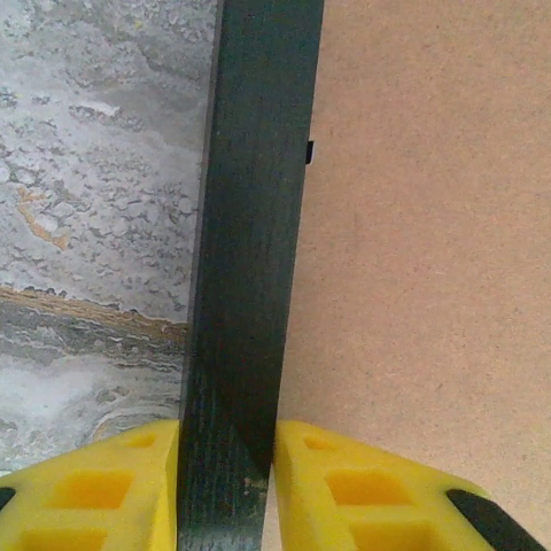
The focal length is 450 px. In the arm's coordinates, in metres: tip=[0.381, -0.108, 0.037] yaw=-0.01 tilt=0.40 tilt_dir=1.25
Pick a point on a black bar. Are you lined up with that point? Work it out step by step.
Black bar: at (268, 40)
Spot straight below the gripper: (230, 445)
Gap right in the image ≈ 0.005 m
Gap up in the image ≈ 0.076 m
Image right, in the arm's axes = (cos(yaw), sin(yaw)) = (cos(-0.01), sin(-0.01)) = (1.000, -0.010)
Image up, in the arm's axes = (-sin(yaw), cos(yaw)) = (0.010, 1.000)
Move = gap right × image right + gap up × image up = 0.005 × (1.000, -0.010) + 0.076 × (0.010, 1.000) = (0.006, 0.076) m
Goal = tip + move = (0.381, -0.108) + (0.006, 0.076) = (0.387, -0.032) m
Length of the move = √(0.006² + 0.076²) = 0.076 m
Lined up (within 0.02 m)? 0.076 ≥ 0.02, so no
